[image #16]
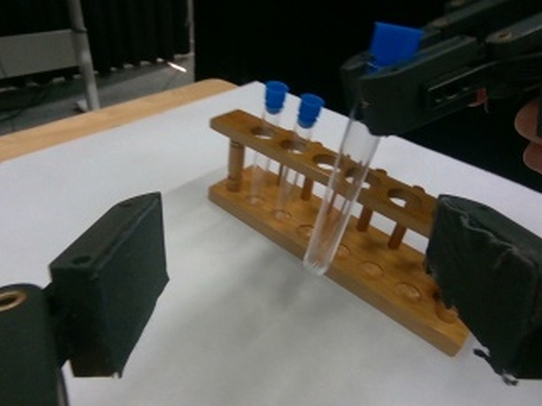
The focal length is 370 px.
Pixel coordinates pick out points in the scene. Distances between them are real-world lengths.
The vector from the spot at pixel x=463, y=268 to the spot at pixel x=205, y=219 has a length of 10.7 inches.
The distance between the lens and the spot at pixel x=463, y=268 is 3.3 inches.
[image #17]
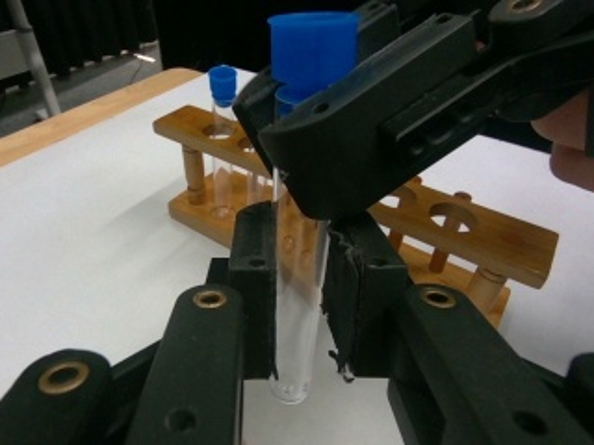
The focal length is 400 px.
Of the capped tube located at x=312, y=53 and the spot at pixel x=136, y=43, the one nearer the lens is the capped tube located at x=312, y=53.
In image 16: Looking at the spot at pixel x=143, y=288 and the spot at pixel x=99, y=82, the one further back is the spot at pixel x=99, y=82.
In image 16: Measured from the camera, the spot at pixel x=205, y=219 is 13.2 inches away.
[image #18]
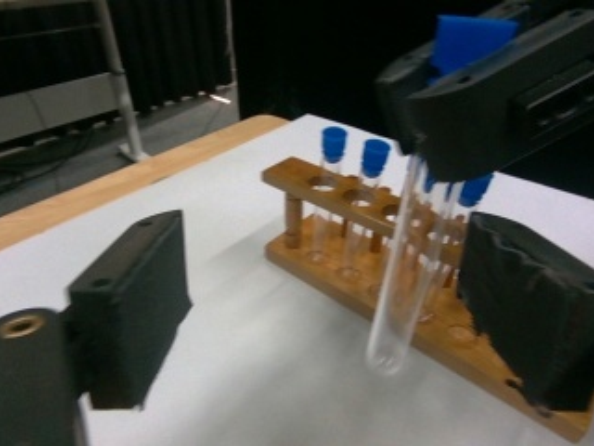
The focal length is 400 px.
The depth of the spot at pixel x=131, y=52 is 81.2 inches.
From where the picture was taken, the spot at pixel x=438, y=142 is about 3.5 inches away.
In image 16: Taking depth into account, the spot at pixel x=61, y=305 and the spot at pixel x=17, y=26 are 85.9 inches apart.
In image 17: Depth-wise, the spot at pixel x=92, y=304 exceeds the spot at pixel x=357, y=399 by 1.3 inches.
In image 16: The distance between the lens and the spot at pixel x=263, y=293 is 10.8 inches.
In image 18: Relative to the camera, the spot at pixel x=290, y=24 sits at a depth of 47.5 inches.
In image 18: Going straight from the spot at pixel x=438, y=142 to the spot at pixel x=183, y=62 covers 99.0 inches.
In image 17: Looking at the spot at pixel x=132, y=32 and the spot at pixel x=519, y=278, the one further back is the spot at pixel x=132, y=32.
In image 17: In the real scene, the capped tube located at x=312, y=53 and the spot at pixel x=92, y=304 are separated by 9.7 inches, point to point.
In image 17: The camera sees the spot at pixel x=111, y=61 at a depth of 87.7 inches.
